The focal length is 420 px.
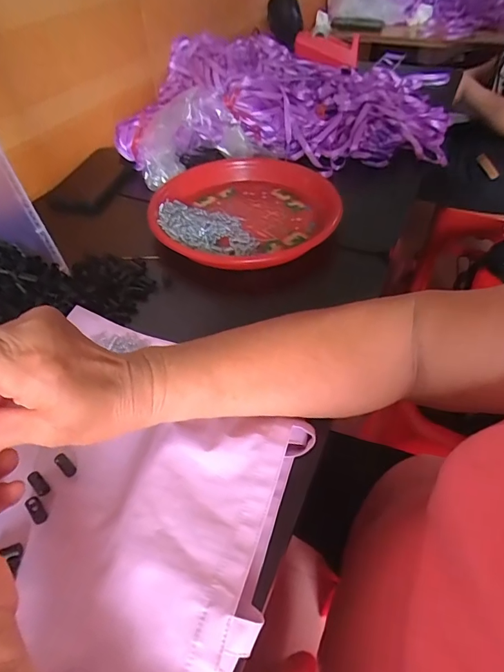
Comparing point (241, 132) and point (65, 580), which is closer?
point (65, 580)

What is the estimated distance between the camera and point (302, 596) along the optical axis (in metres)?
0.889

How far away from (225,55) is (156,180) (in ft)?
0.825

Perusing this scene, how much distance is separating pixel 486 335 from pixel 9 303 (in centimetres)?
41.7

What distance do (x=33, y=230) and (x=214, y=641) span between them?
1.256 feet

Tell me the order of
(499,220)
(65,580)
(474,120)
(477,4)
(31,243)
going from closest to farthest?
(65,580), (31,243), (474,120), (499,220), (477,4)

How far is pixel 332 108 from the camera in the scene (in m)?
0.669

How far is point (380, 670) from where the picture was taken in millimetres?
256

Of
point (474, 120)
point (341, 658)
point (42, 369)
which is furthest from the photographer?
point (474, 120)

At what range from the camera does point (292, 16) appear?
941 mm

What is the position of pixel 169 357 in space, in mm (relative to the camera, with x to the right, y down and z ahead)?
(-57, 15, 288)

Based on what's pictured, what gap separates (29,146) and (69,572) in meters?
0.567

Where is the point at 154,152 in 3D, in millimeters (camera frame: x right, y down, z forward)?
(-136, -256, 589)

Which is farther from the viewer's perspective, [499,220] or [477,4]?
[477,4]

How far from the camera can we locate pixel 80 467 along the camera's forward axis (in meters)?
0.324

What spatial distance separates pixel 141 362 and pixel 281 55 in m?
0.675

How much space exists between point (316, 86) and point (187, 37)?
0.285 metres

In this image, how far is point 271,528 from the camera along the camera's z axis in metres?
0.289

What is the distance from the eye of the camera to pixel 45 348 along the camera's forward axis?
221 millimetres

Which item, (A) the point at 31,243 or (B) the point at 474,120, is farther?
(B) the point at 474,120

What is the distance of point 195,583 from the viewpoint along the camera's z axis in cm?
24.7

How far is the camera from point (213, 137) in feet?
2.171

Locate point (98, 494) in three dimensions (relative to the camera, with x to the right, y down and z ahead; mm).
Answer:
(-113, 117, 311)
